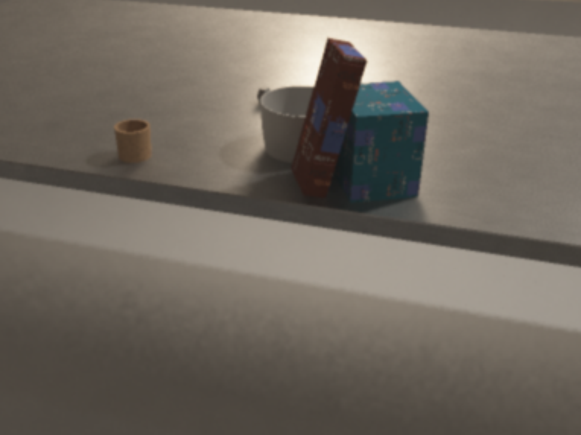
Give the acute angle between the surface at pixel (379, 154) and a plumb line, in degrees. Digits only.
0
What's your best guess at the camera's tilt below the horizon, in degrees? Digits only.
30
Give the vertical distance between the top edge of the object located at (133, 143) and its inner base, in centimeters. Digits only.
4
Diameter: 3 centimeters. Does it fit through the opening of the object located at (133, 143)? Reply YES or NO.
YES
